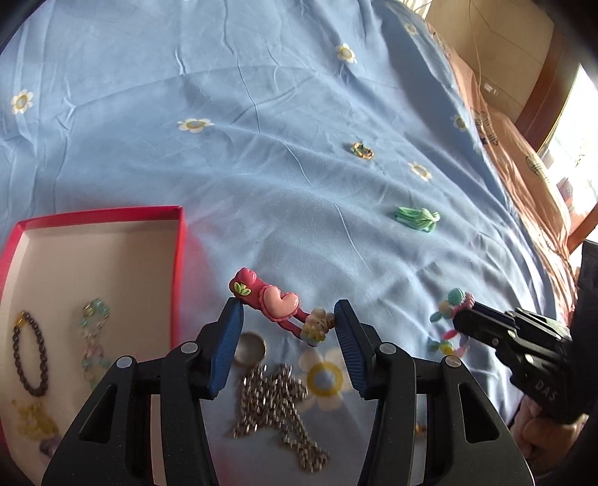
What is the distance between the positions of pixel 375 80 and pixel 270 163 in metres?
0.362

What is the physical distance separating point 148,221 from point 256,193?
0.313ft

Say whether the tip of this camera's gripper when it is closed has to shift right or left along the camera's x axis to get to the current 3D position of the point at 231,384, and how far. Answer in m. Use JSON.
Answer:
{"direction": "left", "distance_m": 0.036}

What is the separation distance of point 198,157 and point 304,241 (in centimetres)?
14.3

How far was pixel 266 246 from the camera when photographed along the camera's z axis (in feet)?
0.602

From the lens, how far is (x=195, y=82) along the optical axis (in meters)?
0.261

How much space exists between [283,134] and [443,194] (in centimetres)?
24.5

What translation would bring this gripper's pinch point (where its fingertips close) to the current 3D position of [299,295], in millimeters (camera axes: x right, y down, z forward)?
(9, 2, 36)

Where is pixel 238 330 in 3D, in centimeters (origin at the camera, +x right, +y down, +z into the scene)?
(-2.4, 4.1, 10.5)

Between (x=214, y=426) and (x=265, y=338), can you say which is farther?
(x=265, y=338)

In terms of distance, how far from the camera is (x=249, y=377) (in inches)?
5.06

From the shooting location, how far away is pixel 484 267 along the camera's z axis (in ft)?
0.713

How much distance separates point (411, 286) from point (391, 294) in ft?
0.084

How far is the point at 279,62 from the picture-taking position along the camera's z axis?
0.300 m

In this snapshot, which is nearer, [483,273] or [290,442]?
[290,442]

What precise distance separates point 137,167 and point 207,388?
0.737 ft

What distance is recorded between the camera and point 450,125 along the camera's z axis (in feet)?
1.286

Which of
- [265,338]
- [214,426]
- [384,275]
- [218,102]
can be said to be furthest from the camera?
[218,102]

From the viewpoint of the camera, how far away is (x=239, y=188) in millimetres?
193

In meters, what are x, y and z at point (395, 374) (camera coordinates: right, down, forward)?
(0.036, 0.043, 0.062)

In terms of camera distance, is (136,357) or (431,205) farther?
(431,205)

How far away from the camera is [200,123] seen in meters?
0.253

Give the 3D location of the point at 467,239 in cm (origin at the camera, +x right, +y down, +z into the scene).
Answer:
(23.3, -0.8, 23.4)

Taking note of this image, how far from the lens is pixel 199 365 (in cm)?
7.1

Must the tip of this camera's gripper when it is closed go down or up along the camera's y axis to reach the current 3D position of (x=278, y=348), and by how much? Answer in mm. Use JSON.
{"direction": "down", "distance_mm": 34}

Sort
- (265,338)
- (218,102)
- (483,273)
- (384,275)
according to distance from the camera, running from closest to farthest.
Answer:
(265,338), (384,275), (483,273), (218,102)

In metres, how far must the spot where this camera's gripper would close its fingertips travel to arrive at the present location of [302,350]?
0.041
